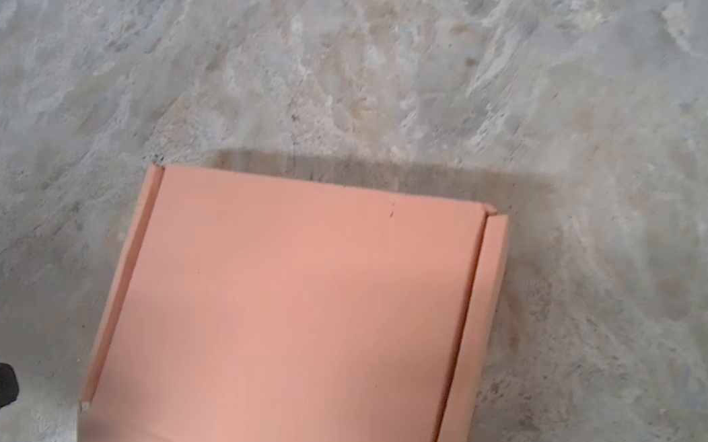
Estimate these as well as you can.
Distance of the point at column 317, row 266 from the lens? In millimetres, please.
Roughly 164 mm.
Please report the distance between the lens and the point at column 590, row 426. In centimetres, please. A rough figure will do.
15 cm or so.
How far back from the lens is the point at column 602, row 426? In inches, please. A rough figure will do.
6 in from the camera.
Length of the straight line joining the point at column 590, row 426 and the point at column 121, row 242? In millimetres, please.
roughly 251 mm
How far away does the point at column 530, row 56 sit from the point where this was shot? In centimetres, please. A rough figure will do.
Close to 20 cm.
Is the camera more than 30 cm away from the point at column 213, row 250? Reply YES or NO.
NO
